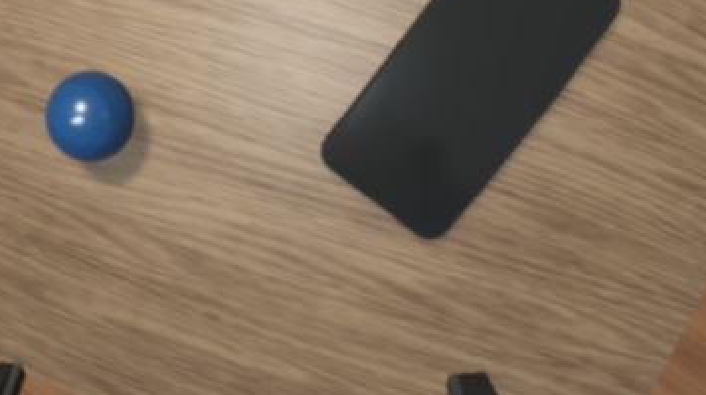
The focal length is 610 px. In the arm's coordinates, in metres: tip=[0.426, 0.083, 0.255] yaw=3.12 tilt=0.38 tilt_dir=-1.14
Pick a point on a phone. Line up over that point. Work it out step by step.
Phone: at (471, 74)
Spot straight below the gripper: (314, 197)
Gap right in the picture ≈ 0.069 m
Gap up in the picture ≈ 0.060 m
Picture right, in the arm's axes = (cos(yaw), sin(yaw)) = (cos(3.12), sin(3.12)) = (-1.000, 0.022)
Picture up, in the arm's axes = (-sin(yaw), cos(yaw)) = (-0.022, -1.000)
Move = gap right × picture right + gap up × picture up = 0.069 × (-1.000, 0.022) + 0.060 × (-0.022, -1.000) = (-0.070, -0.058) m
Target = tip + move = (0.426, 0.083) + (-0.070, -0.058) = (0.356, 0.025) m
Distance to move = √((-0.070)² + (-0.058)²) = 0.091 m
Already lined up (within 0.02 m)? 0.091 ≥ 0.02, so no
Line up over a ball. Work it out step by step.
Ball: at (89, 115)
Spot straight below the gripper: (314, 197)
Gap right in the picture ≈ -0.093 m
Gap up in the picture ≈ 0.042 m
Picture right, in the arm's axes = (cos(yaw), sin(yaw)) = (cos(3.12), sin(3.12)) = (-1.000, 0.022)
Picture up, in the arm's axes = (-sin(yaw), cos(yaw)) = (-0.022, -1.000)
Move = gap right × picture right + gap up × picture up = -0.093 × (-1.000, 0.022) + 0.042 × (-0.022, -1.000) = (0.092, -0.044) m
Target = tip + move = (0.426, 0.083) + (0.092, -0.044) = (0.518, 0.039) m
Distance to move = √(0.092² + (-0.044)²) = 0.102 m
Already lined up (within 0.02 m)? 0.102 ≥ 0.02, so no
